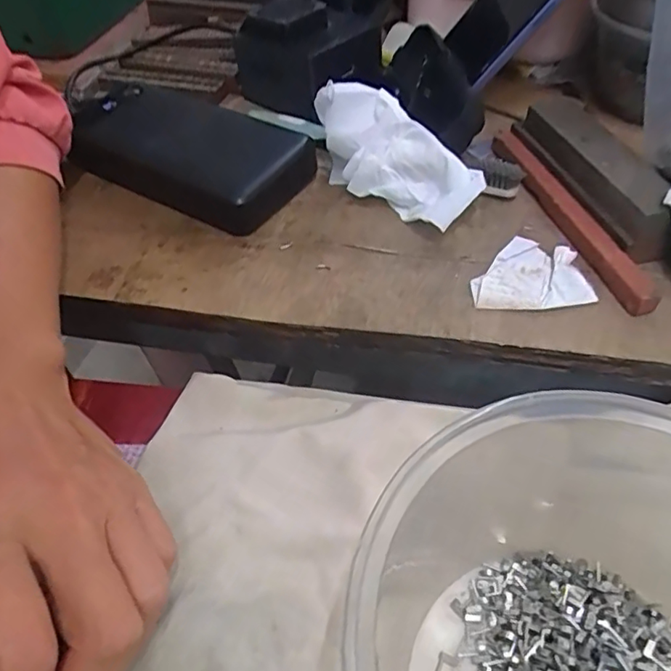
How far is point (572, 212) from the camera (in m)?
0.289
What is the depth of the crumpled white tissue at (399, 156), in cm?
30.0
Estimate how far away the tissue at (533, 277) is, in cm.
27.0
